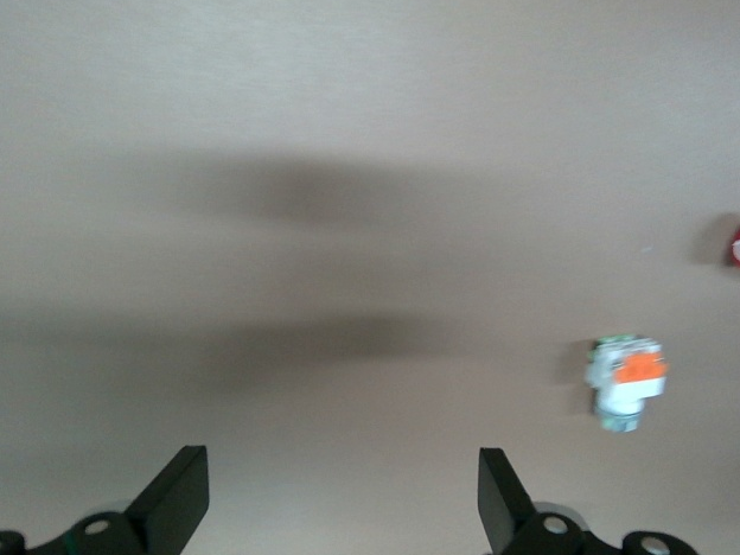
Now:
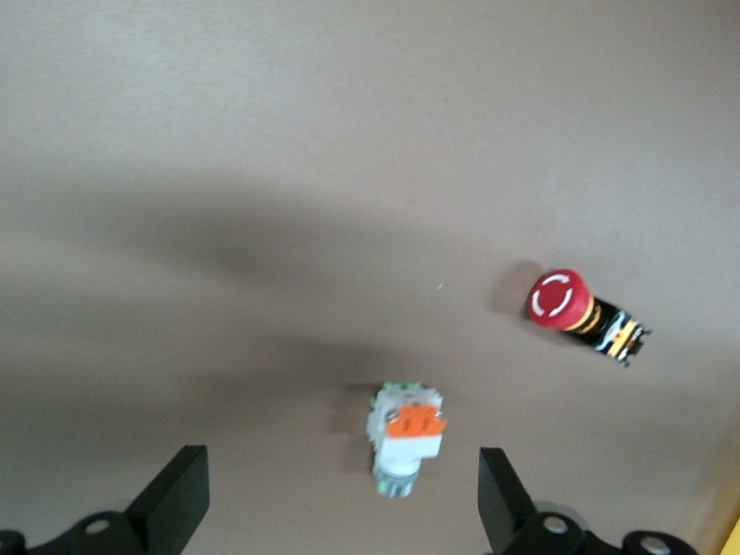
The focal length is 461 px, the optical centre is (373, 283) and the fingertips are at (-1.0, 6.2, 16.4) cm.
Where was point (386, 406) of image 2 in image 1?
[610, 357]
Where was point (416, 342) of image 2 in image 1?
[628, 299]
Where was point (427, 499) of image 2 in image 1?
[654, 431]
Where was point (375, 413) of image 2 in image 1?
[595, 364]
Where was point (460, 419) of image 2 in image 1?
[682, 361]
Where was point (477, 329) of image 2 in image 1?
[684, 281]
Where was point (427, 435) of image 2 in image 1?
[647, 379]
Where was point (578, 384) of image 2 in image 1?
out of view
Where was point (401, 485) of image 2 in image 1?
[626, 421]
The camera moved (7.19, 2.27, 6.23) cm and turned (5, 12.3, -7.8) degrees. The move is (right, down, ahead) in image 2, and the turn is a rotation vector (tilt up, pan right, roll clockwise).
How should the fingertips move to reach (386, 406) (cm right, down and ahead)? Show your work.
Match in image 1: (610, 357)
Lens distortion: small
With the camera's turn undone = (610, 357) rotated by (-5, -12.3, 7.8) degrees = (486, 415)
Shift in x = 486 - 386 = 100 px
Pixels from centre = 486 - 373 = 113 px
Depth = (focal length × move right - pixels from centre × move ahead) / shift = (461 × 7.19 - 113 × 6.23) / 100 = (3314.59 - 703.99) / 100 = 2610.6 / 100 = 26.1 cm
Right of the camera = (x - centre x) × depth / focal length = (386 - 373) × 26.1 / 461 = 0.7 cm
Down from the camera = (y - centre y) × depth / focal length = (406 - 283) × 26.1 / 461 = 7.0 cm
Offset = (right, down, depth) - fingertips = (0.7, 7.0, 26.1) - (-1.0, 6.2, 16.4) = (1.7, 0.8, 9.7) cm
Is that point where the fingertips would close? no
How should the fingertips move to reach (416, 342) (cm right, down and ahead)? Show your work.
Match in image 1: (628, 299)
Lens distortion: small
With the camera's turn undone = (628, 299) rotated by (-5, -12.3, 7.8) degrees = (506, 362)
Shift in x = 506 - 416 = 90 px
Pixels from centre = 506 - 373 = 133 px
Depth = (focal length × move right - pixels from centre × move ahead) / shift = (461 × 7.19 - 133 × 6.23) / 90 = (3314.59 - 828.59) / 90 = 2486 / 90 = 27.6 cm
Right of the camera = (x - centre x) × depth / focal length = (416 - 373) × 27.6 / 461 = 2.6 cm
Down from the camera = (y - centre y) × depth / focal length = (342 - 283) × 27.6 / 461 = 3.5 cm
Offset = (right, down, depth) - fingertips = (2.6, 3.5, 27.6) - (-1.0, 6.2, 16.4) = (3.6, -2.7, 11.2) cm
Is that point where the fingertips would close? no
